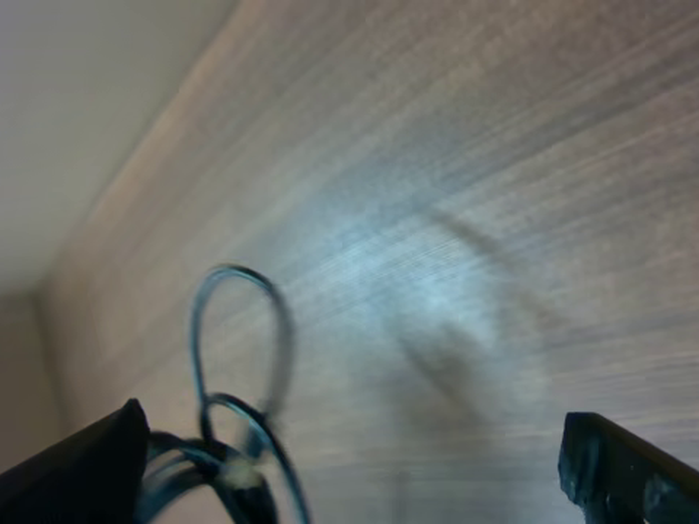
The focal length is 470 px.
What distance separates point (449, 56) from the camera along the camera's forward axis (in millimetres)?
269

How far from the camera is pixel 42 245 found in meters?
0.734

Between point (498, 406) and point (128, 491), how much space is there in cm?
23.0

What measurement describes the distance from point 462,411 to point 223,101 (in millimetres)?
325

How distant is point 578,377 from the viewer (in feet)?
0.790

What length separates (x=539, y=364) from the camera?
254mm

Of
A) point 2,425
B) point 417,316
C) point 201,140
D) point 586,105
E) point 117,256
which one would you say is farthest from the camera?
point 2,425

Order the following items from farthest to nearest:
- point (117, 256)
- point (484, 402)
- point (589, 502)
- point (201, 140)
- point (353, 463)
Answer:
1. point (117, 256)
2. point (201, 140)
3. point (353, 463)
4. point (484, 402)
5. point (589, 502)

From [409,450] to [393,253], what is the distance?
136 mm

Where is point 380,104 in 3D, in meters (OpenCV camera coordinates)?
(0.021, -0.103, 0.306)

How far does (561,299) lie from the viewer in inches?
9.52

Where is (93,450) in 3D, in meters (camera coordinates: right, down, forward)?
(-0.041, 0.030, 0.076)

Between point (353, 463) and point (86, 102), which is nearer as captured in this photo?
point (353, 463)

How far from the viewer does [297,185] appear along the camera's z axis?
0.369m

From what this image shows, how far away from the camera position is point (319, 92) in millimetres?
341

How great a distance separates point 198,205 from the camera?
1.541 feet

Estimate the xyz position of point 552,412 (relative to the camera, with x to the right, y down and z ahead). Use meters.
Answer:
(0.110, 0.082, 0.252)

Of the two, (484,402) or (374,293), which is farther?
(374,293)

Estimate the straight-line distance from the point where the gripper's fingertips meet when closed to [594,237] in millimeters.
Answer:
183

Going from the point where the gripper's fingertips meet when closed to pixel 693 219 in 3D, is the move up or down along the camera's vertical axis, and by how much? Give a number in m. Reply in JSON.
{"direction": "up", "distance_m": 0.053}

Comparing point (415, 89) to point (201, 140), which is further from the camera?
point (201, 140)

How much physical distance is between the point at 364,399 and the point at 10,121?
0.414 metres

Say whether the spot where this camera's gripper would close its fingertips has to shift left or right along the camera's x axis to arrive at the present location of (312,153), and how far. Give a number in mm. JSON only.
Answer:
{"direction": "left", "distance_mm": 30}

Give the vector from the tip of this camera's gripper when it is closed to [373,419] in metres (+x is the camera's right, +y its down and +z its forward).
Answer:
(0.016, 0.080, 0.249)

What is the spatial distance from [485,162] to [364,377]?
6.89 inches

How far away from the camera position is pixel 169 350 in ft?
1.809

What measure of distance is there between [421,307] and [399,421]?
85 millimetres
